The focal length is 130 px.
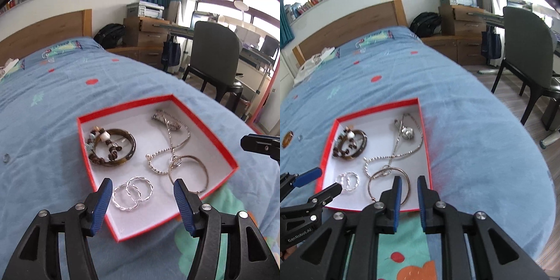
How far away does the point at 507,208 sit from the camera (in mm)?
146

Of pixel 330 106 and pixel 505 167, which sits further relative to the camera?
pixel 330 106

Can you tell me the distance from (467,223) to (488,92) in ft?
1.208

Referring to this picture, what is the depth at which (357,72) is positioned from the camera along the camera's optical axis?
522 millimetres

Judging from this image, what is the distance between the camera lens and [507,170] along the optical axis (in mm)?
182

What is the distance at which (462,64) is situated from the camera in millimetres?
1466

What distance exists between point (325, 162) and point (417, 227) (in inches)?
8.30

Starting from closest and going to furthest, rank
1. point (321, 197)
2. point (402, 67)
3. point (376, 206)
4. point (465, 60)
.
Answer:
point (376, 206) → point (321, 197) → point (402, 67) → point (465, 60)

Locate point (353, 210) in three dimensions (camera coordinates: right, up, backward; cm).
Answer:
(-10.1, -10.9, -16.6)

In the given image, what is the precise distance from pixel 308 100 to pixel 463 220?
755 mm

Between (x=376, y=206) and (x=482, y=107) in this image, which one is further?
(x=482, y=107)

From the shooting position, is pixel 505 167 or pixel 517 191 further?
pixel 505 167

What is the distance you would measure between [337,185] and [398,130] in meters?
0.158

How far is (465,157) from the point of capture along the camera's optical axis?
0.208 m

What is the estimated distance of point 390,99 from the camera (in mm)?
329

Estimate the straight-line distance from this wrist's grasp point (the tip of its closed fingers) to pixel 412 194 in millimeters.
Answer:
74

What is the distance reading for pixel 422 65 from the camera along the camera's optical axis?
44.6 cm

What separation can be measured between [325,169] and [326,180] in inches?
0.87

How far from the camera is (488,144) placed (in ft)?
0.708

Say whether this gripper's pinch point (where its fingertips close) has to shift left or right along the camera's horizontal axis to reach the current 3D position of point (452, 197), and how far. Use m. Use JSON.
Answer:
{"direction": "right", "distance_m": 0.057}

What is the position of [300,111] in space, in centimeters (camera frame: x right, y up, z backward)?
(-56.6, 14.9, -42.8)

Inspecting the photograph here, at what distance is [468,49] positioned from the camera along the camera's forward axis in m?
1.285

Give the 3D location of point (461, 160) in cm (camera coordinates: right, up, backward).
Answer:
(6.7, -3.2, -20.5)

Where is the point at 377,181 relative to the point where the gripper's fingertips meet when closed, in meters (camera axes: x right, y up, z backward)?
(-0.061, -0.028, -0.082)

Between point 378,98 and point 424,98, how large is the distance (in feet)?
0.423

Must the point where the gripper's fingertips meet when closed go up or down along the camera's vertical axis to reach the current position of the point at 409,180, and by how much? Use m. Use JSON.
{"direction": "down", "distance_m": 0.023}

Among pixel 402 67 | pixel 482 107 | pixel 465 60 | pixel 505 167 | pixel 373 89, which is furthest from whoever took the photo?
pixel 465 60
